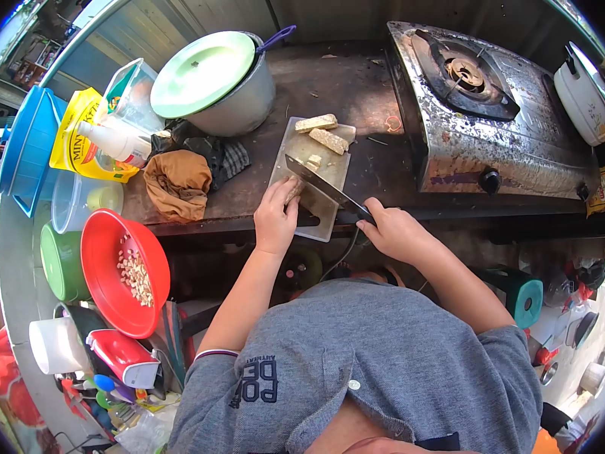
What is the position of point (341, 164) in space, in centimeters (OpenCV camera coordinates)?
(7.5, -12.0, 43.1)

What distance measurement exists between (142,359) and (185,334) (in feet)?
0.53

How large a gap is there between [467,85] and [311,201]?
0.40 metres

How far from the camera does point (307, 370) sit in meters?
0.19

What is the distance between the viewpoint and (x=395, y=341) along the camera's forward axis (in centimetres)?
19.8

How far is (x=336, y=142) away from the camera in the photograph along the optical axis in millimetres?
422

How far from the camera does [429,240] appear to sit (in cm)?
28.7

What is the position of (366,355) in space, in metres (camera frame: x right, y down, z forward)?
(0.062, 0.123, 0.193)

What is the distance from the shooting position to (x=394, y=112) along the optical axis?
42.6 cm

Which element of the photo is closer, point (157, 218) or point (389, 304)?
point (389, 304)

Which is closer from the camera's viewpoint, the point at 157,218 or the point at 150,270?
the point at 150,270

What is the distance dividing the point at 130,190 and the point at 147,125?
0.22 meters

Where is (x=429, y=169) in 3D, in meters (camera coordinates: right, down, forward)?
(0.201, -0.091, 0.322)

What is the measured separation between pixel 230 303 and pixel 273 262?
0.319 ft

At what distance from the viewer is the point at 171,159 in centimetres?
40.5

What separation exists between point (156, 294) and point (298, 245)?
2.488ft

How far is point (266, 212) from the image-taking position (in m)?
0.36

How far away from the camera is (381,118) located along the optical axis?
0.43m

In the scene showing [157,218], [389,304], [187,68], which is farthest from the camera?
[157,218]

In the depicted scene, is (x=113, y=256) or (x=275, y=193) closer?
(x=275, y=193)

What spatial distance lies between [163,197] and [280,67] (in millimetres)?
420

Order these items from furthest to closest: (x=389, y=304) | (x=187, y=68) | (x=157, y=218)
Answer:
(x=157, y=218)
(x=187, y=68)
(x=389, y=304)

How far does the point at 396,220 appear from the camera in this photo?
0.31 metres
